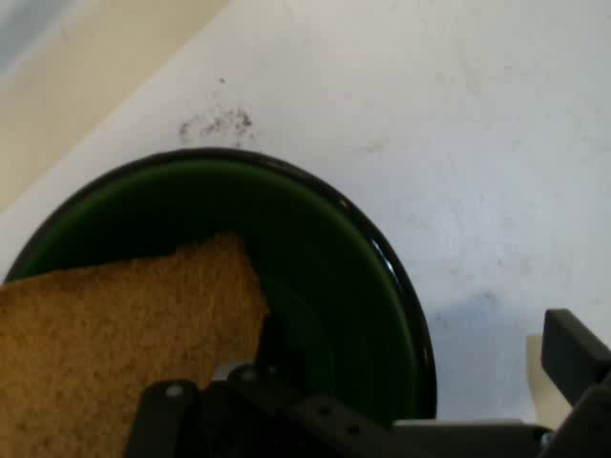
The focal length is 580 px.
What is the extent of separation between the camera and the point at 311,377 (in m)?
0.226

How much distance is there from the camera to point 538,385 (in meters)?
0.210

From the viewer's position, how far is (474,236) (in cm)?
22.5

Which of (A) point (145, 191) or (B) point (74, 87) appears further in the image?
(B) point (74, 87)

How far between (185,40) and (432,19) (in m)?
0.113

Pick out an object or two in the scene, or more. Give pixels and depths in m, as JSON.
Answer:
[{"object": "bowl", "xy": [363, 287], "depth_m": 0.202}, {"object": "bread", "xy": [115, 334], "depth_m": 0.201}]

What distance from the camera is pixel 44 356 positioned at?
19.6 centimetres

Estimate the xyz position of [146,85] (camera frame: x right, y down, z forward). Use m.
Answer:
(-0.075, -0.067, 0.272)

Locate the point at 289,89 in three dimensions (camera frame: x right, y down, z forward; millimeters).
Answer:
(-7, -62, 255)

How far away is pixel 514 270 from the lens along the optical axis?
0.719 ft

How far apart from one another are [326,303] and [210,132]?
97 mm

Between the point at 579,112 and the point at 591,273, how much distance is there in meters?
0.062

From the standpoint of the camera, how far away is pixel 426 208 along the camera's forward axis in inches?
9.10

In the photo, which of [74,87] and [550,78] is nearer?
[550,78]

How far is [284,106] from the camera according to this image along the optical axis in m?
0.254

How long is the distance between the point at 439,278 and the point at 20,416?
154 millimetres

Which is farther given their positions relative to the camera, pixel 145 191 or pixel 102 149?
pixel 102 149

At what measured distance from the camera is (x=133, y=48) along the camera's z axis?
278mm
